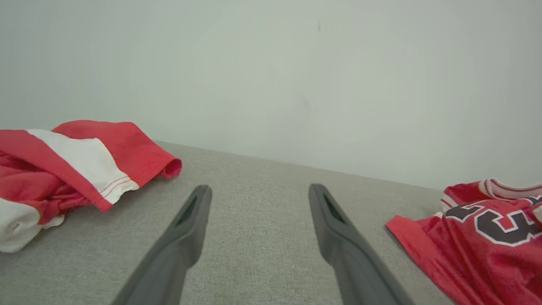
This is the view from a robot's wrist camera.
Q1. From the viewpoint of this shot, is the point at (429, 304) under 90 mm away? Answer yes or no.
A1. no

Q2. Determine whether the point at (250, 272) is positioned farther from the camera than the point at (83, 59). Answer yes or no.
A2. no

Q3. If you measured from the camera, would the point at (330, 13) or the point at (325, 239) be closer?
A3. the point at (325, 239)

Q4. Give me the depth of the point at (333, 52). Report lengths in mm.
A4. around 544 mm

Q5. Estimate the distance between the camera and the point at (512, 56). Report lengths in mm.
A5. around 583 mm

